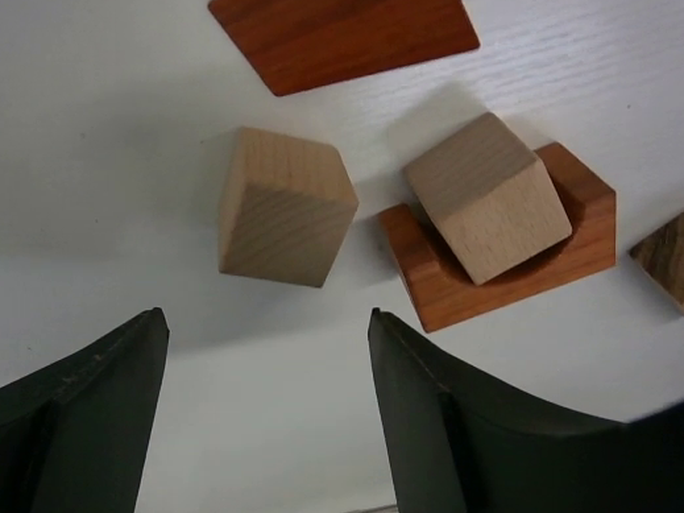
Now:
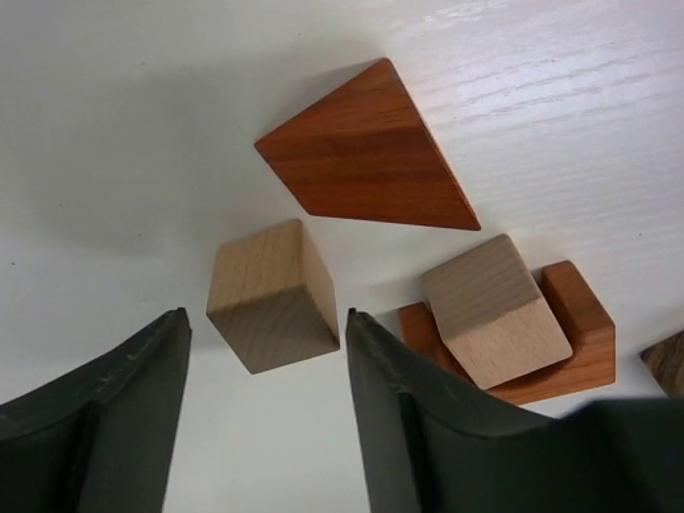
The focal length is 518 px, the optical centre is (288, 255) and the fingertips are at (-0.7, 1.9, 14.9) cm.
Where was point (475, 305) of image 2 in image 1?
[467, 181]
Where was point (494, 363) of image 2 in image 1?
[491, 248]
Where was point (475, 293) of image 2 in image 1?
[465, 171]
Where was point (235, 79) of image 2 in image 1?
out of view
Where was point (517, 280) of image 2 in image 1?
[510, 149]
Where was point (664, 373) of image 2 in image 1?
[657, 265]
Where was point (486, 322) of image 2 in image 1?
[482, 195]
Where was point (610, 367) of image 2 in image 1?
[611, 245]
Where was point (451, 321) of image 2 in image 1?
[442, 202]
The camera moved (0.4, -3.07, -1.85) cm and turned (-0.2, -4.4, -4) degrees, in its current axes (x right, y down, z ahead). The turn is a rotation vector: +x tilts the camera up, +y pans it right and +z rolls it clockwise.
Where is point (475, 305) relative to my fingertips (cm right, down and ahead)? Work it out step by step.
In image 1: (467, 181)
Lens distortion: small
Without the rotation = (467, 181) rotated by (0.2, 4.4, 4) degrees = (518, 191)
Disparity in y = 191 − 305 = -114 px
Pixels from centre = 191 − 255 = -64 px
Depth = (focal length × move down − pixels from centre × move ahead) ÷ disparity = (518 × (-3.07) − (-64) × (-1.85)) ÷ (-114) = (-1590.26 − 118.4) ÷ (-114) = -1708.66 ÷ (-114) = 15.0 cm
Right of the camera = (x − centre x) × depth ÷ focal length = (475 − 288) × 15.0 ÷ 518 = 5.4 cm
Down from the camera = (y − centre y) × depth ÷ focal length = (305 − 255) × 15.0 ÷ 518 = 1.4 cm
Offset = (right, down, depth) − fingertips = (5.4, 1.4, 15.0) − (-0.7, 1.9, 14.9) = (6.1, -0.5, 0.1) cm
Between the fingers? no
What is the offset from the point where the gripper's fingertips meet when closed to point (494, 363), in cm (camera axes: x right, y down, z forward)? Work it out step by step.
In image 1: (491, 248)
Lens distortion: small
Without the rotation = (491, 248) rotated by (0.2, 4.4, 4) degrees = (538, 262)
Disparity in y = 262 − 363 = -101 px
Pixels from centre = 262 − 255 = 7 px
Depth = (focal length × move down − pixels from centre × move ahead) ÷ disparity = (518 × (-3.07) − 7 × (-1.85)) ÷ (-101) = (-1590.26 − (-12.95)) ÷ (-101) = -1577.31 ÷ (-101) = 15.6 cm
Right of the camera = (x − centre x) × depth ÷ focal length = (494 − 288) × 15.6 ÷ 518 = 6.2 cm
Down from the camera = (y − centre y) × depth ÷ focal length = (363 − 255) × 15.6 ÷ 518 = 3.3 cm
Offset = (right, down, depth) − fingertips = (6.2, 3.3, 15.6) − (-0.7, 1.9, 14.9) = (6.9, 1.4, 0.7) cm
Between the fingers? no
